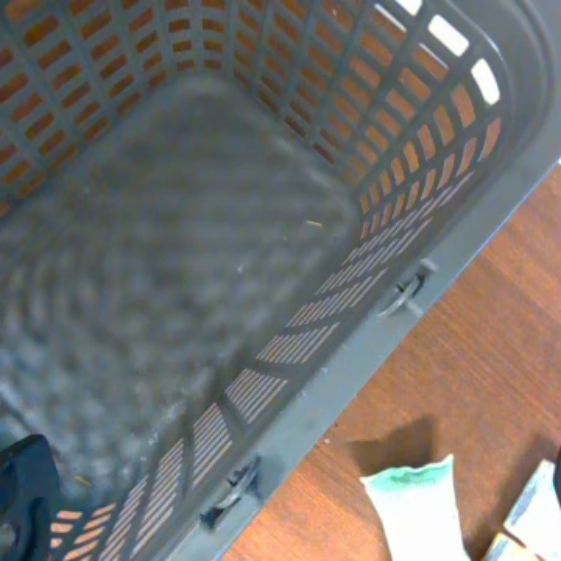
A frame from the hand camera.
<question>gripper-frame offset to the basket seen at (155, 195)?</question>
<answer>left: 14.2 cm, down: 5.8 cm, forward: 37.4 cm</answer>
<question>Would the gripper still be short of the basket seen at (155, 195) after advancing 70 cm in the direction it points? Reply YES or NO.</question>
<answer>NO</answer>
